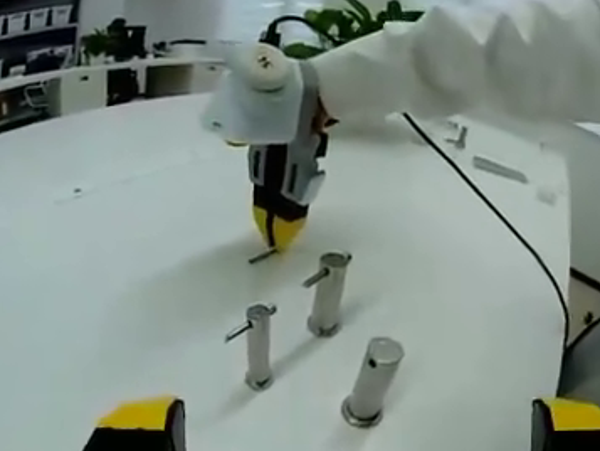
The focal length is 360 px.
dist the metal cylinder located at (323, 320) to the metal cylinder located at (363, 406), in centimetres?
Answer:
8.2 centimetres
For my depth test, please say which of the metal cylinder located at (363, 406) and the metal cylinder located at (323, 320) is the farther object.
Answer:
The metal cylinder located at (323, 320)
